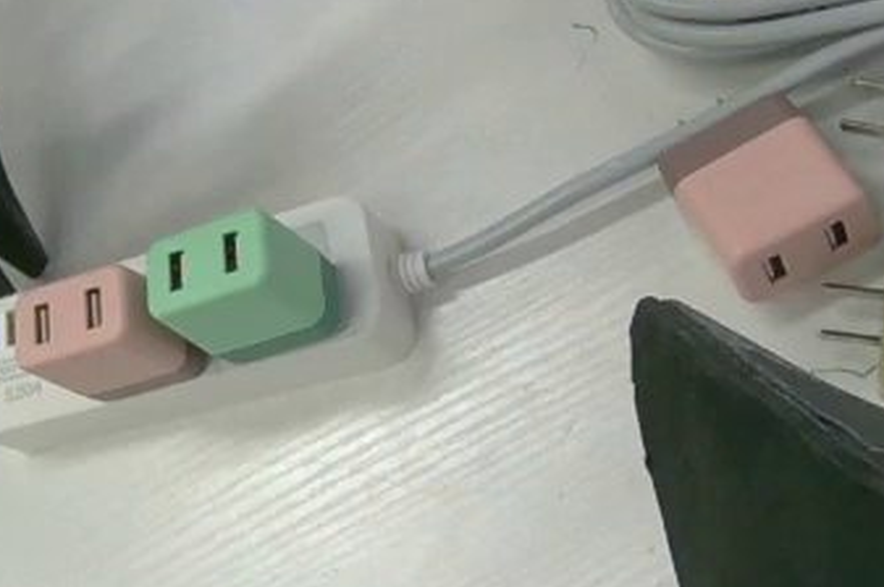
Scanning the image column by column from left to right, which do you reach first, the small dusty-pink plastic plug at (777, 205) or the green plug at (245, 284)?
the green plug
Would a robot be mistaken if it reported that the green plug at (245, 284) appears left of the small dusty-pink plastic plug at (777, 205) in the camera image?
no
